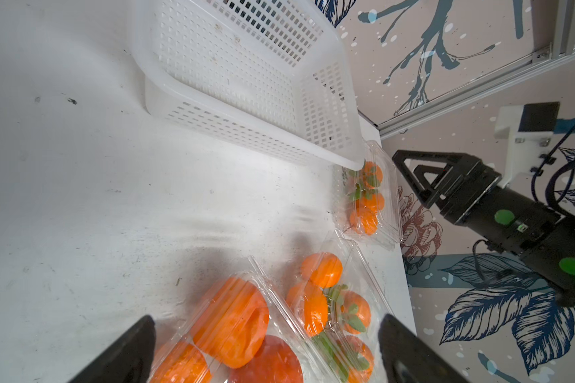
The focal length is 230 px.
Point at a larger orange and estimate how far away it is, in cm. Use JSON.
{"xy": [228, 332], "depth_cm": 19.9}
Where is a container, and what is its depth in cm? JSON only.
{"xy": [244, 64], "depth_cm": 38.1}
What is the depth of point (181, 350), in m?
0.192
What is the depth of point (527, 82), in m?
0.578
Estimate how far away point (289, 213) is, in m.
0.382
